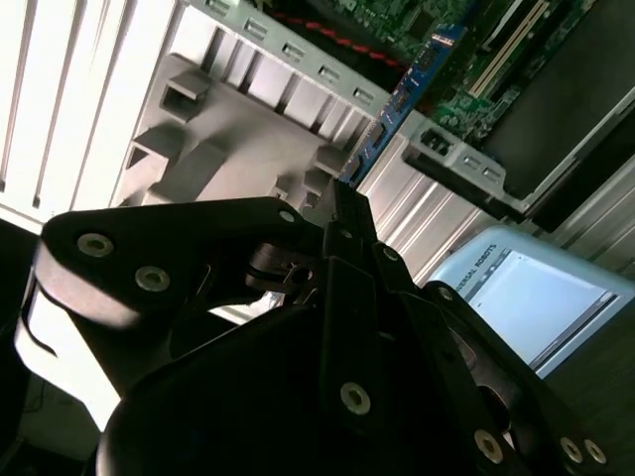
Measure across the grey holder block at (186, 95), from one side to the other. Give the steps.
Real span ≈ 3.9 cm
Edge pixels: (164, 88), (204, 101)
Apparent span = sqrt((204 - 164)^2 + (101 - 88)^2) = 42 px
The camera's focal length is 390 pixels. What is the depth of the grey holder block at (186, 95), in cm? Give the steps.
Depth = focal length * real span / apparent span = 390 * 3.9 / 42 = 36.2 cm
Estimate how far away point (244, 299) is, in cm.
11.0
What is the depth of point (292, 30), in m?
0.207
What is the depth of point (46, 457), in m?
1.977
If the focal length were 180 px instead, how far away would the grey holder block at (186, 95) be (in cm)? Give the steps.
Depth = focal length * real span / apparent span = 180 * 3.9 / 42 = 16.7 cm
